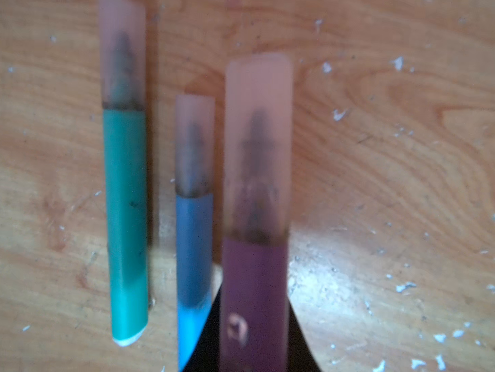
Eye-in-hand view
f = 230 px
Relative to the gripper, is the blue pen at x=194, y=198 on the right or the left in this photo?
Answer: left
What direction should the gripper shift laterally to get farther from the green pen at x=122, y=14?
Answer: right
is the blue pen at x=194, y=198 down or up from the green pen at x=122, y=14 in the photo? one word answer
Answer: down
